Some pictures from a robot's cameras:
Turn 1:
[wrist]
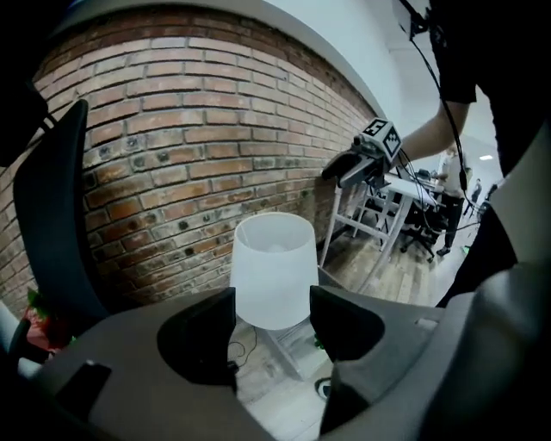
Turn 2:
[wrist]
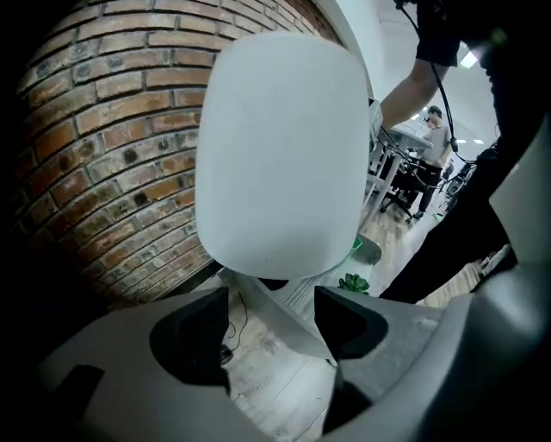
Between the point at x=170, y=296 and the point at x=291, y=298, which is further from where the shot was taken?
point at x=170, y=296
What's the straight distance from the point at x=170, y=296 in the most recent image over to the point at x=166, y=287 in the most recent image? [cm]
5.5
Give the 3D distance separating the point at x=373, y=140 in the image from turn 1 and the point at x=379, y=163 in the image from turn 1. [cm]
5.1
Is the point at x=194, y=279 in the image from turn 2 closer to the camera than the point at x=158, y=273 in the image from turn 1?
No
